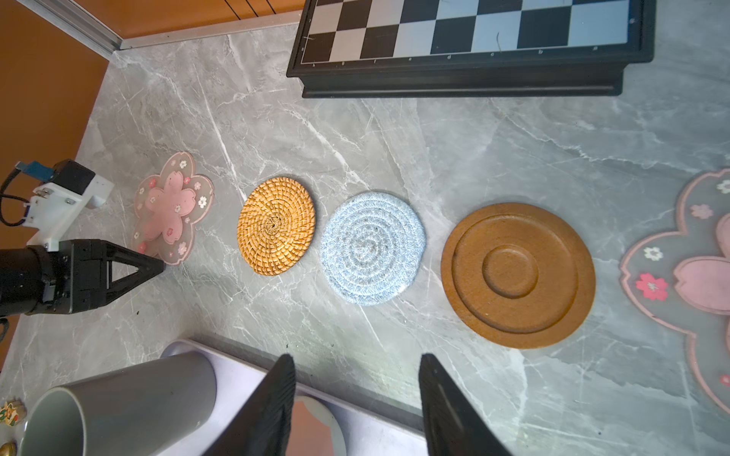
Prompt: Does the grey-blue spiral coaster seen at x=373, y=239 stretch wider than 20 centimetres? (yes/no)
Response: No.

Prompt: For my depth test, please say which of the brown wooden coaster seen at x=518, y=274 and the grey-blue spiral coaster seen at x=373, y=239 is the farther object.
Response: The grey-blue spiral coaster.

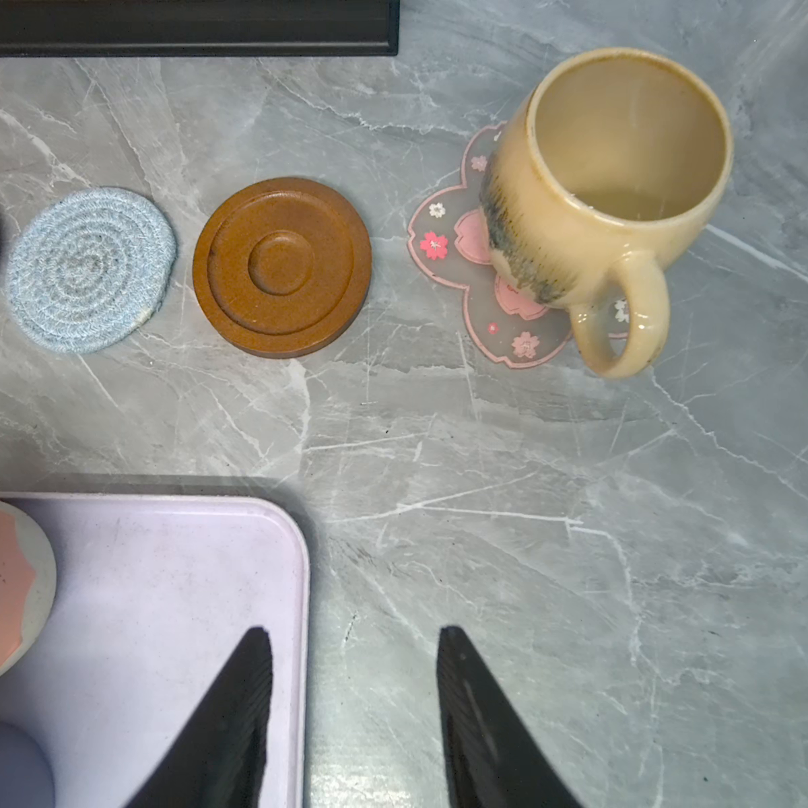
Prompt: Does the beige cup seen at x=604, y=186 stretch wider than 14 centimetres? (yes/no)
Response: No.

